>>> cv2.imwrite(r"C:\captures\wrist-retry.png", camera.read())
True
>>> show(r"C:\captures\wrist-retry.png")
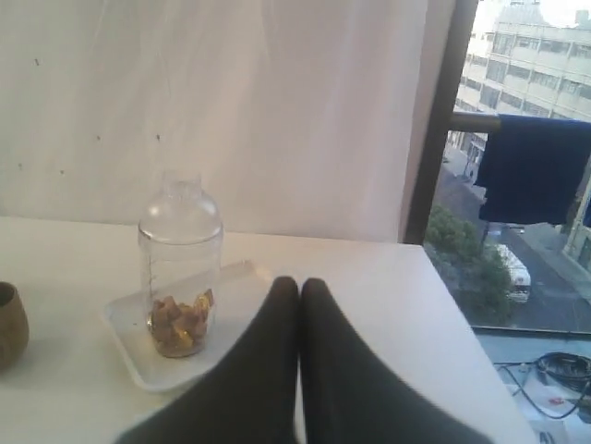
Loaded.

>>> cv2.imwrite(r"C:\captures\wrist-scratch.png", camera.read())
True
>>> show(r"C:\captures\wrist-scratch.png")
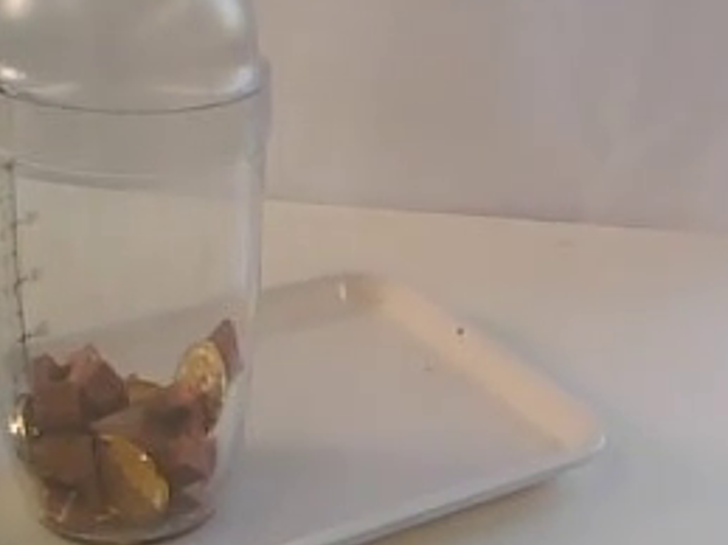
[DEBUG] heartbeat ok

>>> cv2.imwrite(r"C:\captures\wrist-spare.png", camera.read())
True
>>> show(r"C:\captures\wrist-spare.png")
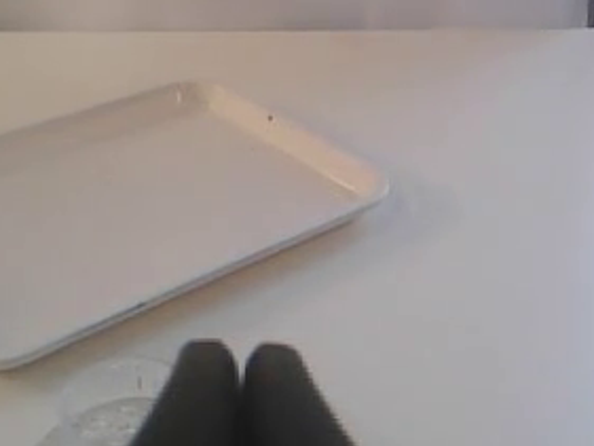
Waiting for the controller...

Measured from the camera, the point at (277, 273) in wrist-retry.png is 70.4 cm away.
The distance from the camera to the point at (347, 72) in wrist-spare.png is 67.9 cm.
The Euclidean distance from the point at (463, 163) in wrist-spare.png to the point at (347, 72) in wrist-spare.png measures 13.8 cm.
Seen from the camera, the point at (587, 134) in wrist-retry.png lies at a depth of 126.9 cm.
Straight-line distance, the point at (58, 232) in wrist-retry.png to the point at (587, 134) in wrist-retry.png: 132.7 cm.
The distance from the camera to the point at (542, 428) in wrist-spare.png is 39.4 cm.
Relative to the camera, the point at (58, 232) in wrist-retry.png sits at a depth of 77.5 cm.
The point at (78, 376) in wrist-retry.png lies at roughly 48.6 cm from the camera.
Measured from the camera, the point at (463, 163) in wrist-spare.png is 57.2 cm away.
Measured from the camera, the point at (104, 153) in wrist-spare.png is 57.2 cm away.
